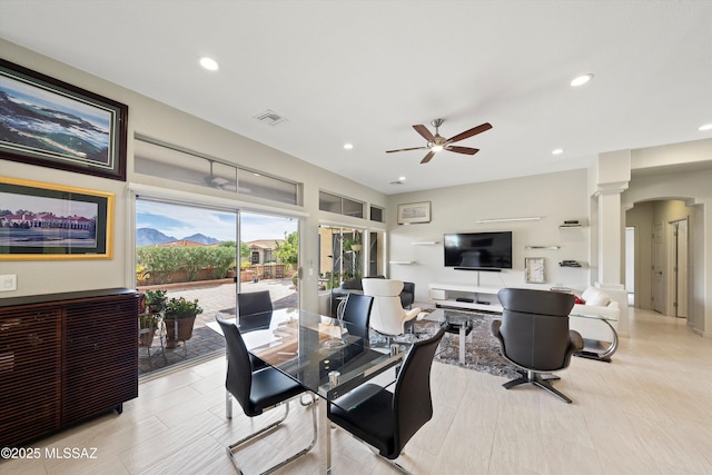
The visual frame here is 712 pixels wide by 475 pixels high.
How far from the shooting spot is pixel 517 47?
6.77ft

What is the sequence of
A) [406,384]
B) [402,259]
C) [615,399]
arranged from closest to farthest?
[406,384], [615,399], [402,259]

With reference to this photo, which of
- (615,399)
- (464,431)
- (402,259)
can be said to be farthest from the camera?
(402,259)

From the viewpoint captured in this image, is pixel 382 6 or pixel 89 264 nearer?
pixel 382 6

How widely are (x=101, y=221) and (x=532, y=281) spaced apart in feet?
22.8

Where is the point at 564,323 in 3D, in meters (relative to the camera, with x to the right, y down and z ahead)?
(1.97, 0.81, 2.49)

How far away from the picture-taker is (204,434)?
2070mm

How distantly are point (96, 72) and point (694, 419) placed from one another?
6.04 meters

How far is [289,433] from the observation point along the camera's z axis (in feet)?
6.88

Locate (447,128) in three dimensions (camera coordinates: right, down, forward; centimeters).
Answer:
(121, -144, 349)

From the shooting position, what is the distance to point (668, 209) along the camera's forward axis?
566 cm

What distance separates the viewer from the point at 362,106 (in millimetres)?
2943

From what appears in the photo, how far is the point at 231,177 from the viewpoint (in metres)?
3.69

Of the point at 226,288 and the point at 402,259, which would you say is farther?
the point at 402,259

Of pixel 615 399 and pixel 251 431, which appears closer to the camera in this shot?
pixel 251 431

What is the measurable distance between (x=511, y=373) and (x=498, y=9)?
3.43 m

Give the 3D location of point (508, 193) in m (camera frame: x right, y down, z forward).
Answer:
(3.44, -1.00, 5.95)

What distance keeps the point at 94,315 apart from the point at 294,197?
3.09 metres

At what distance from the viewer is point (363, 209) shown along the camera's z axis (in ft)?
22.0

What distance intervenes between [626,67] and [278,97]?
3.19 meters

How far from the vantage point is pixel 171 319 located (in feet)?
10.3

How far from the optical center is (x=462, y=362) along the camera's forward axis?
10.8ft

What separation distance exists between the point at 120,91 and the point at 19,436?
2912 millimetres
